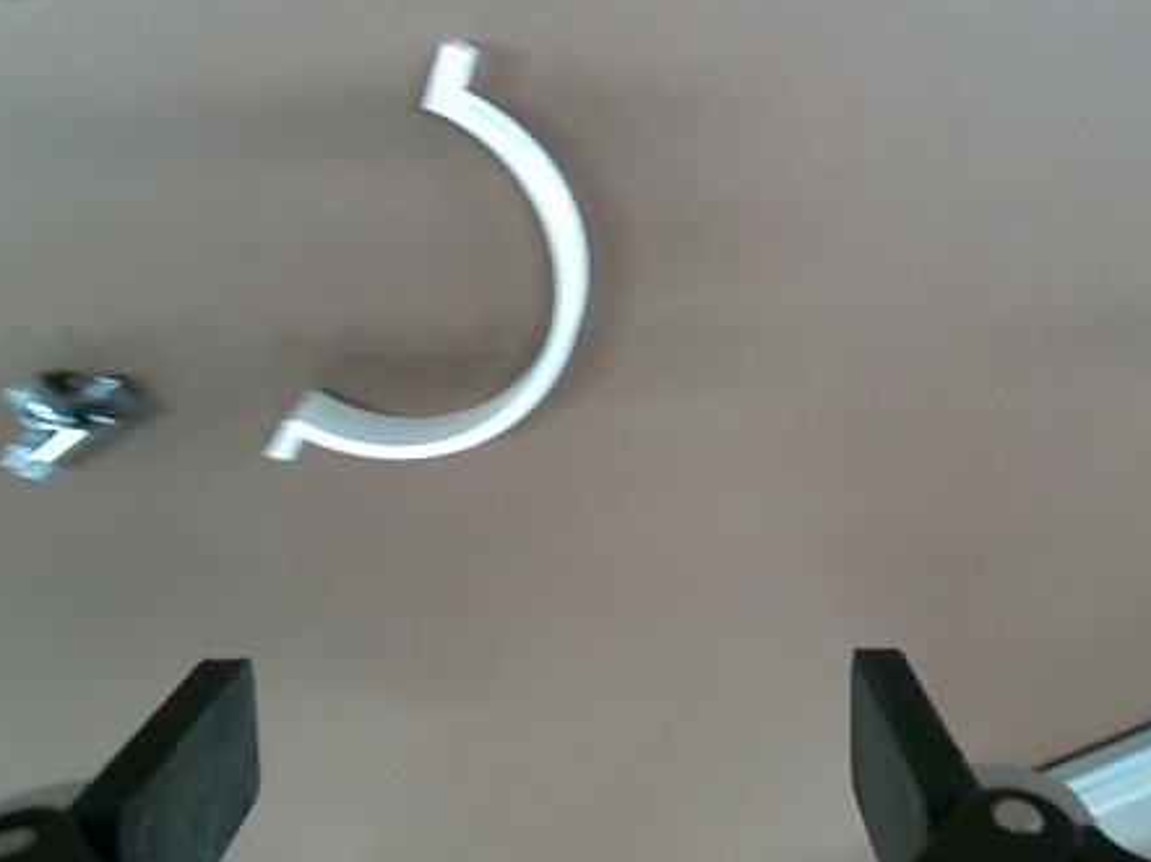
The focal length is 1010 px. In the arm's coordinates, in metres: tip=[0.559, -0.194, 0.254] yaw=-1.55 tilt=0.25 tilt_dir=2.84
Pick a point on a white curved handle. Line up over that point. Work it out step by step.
White curved handle: at (321, 420)
Spot straight below the gripper: (647, 240)
Error right in the image ≈ -0.141 m
Error up in the image ≈ -0.075 m
Image right, in the arm's axes = (cos(yaw), sin(yaw)) = (cos(-1.55), sin(-1.55)) = (0.021, -1.000)
Image up, in the arm's axes = (-sin(yaw), cos(yaw)) = (1.000, 0.021)
Move = error right · image right + error up · image up = -0.141 · (0.021, -1.000) + (-0.075) · (1.000, 0.021) = (-0.078, 0.139) m
Goal = tip + move = (0.559, -0.194) + (-0.078, 0.139) = (0.481, -0.055) m
Length of the move = √((-0.078)² + 0.139²) = 0.159 m
Lined up to begin with (within 0.02 m)? 0.159 ≥ 0.02, so no
